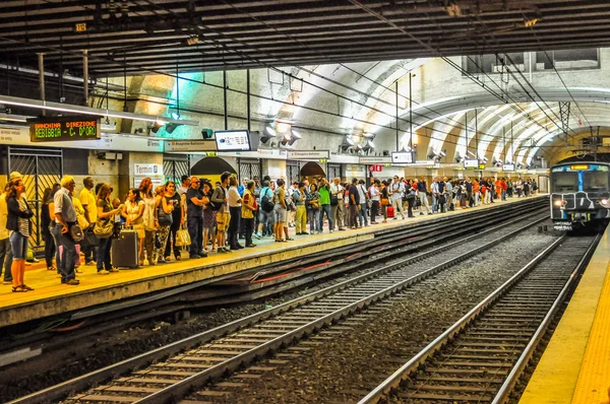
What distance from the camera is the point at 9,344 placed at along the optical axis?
903cm

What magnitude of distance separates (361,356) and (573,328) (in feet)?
8.63

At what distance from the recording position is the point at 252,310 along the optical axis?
42.3 ft

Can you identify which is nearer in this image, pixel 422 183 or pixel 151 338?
pixel 151 338

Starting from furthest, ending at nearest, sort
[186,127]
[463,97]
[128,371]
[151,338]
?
[463,97]
[186,127]
[151,338]
[128,371]

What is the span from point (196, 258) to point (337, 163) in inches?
722

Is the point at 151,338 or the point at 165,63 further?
the point at 165,63

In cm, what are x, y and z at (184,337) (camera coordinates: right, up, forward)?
(-168, -189, 1053)

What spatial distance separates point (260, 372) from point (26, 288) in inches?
140

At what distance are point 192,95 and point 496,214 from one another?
2176 centimetres

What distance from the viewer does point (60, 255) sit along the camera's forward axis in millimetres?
10844

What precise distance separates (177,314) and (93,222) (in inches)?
79.0

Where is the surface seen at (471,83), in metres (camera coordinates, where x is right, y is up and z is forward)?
(8.08, 5.76, 36.81)

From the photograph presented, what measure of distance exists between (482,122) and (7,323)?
154 feet

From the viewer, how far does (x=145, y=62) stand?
53.8ft

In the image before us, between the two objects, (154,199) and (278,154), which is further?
(278,154)

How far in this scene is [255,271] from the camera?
563 inches

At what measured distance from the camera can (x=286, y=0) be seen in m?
11.4

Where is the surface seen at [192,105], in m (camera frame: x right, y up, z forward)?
(-3.28, 2.83, 22.08)

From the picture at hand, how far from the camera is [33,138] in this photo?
13.0 metres

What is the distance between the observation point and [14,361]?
29.3ft

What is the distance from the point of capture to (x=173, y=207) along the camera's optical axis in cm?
1341

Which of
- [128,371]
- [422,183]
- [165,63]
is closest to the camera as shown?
[128,371]
